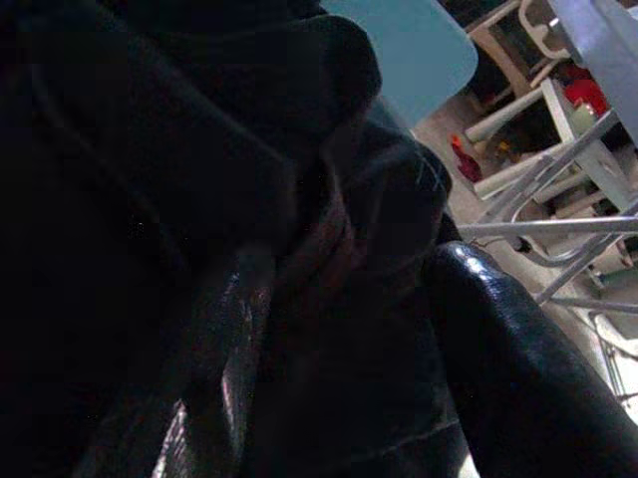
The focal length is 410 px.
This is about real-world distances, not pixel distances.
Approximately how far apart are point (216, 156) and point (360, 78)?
58 mm

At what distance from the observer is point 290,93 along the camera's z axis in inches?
4.80

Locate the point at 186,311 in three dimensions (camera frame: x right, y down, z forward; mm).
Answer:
(-23, 12, 67)

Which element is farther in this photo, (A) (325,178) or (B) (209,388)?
(A) (325,178)

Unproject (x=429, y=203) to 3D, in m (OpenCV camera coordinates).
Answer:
(0.039, -0.014, 0.148)

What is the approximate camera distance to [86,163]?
0.10 m

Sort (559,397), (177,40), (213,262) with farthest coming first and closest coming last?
(177,40)
(213,262)
(559,397)

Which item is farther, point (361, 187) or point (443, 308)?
point (361, 187)

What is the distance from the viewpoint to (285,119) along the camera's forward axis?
11.9 centimetres

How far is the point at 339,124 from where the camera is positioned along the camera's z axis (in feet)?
0.41

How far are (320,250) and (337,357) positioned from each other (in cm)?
3.1

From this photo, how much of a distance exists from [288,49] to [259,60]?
0.01 m

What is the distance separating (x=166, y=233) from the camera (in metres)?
0.10

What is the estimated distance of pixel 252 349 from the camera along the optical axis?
0.243 ft

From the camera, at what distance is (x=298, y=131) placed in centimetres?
11.9

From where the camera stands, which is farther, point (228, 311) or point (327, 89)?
point (327, 89)

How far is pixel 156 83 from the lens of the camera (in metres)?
0.10

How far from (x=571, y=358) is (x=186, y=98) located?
0.325 ft

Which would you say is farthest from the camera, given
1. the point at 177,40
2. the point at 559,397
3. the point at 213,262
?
the point at 177,40

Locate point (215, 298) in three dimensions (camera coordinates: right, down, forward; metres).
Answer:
(-0.019, 0.010, 0.070)

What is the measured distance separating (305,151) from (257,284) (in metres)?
0.05

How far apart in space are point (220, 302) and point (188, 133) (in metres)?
0.05

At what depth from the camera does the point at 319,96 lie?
124 mm
